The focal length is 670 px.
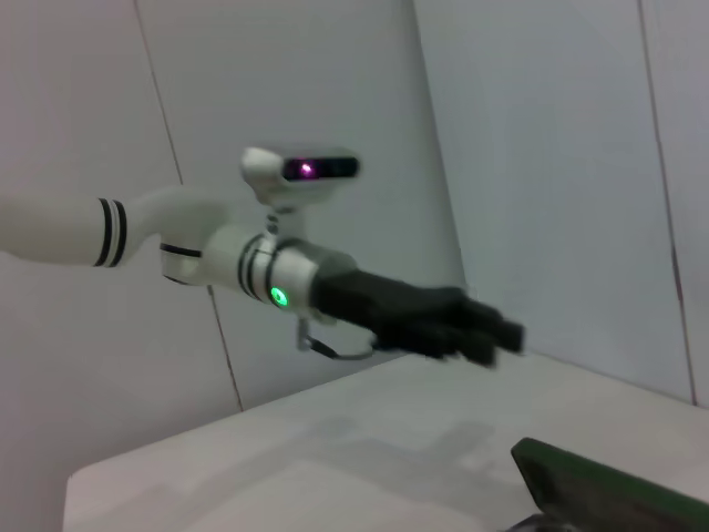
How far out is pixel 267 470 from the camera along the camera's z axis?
73.9 cm

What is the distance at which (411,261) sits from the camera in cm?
103.5

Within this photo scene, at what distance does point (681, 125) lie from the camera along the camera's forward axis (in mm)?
602

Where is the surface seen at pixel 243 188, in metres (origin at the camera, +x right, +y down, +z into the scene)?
(-0.163, -0.109, 0.919)

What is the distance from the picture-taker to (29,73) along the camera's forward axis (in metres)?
0.804

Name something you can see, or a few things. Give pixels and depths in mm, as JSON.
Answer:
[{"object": "case", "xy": [608, 488], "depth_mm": 425}]

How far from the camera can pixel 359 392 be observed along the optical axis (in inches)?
36.12

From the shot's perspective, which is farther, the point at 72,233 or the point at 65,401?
the point at 65,401

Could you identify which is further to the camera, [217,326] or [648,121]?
[217,326]

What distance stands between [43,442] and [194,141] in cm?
43.5

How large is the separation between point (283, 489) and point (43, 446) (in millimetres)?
376

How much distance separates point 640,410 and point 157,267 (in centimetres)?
61.2

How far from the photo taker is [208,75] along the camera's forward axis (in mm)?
880

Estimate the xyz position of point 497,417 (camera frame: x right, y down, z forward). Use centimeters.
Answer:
(15.4, 16.9, 76.1)

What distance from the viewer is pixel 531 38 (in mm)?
762

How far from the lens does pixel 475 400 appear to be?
0.819 meters

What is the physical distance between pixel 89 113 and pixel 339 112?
329mm

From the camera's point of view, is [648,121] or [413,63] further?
[413,63]
